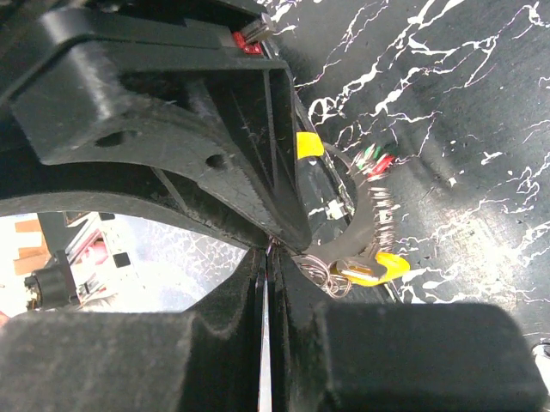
How much distance separates the camera from pixel (x=536, y=113)?
Approx. 0.254 meters.
How much is the distance from pixel (x=266, y=193) to pixel (x=172, y=160)?
Approx. 0.049 meters.
From the camera, how far is pixel (x=266, y=193)?
Approx. 0.125 meters.
What's the camera depth reading for pixel (x=522, y=20)?
Approx. 0.252 meters.
Of the two, pixel (x=428, y=192) and pixel (x=131, y=287), which one is farther back?
Pixel (x=131, y=287).
how far away is pixel (x=131, y=287) from pixel (x=522, y=20)
Approx. 0.756 meters.
What distance separates pixel (x=536, y=113) from pixel (x=137, y=90)?
Approx. 0.299 meters.
Can you tell how far pixel (x=172, y=160) is from the camera?
Approx. 0.082 meters.
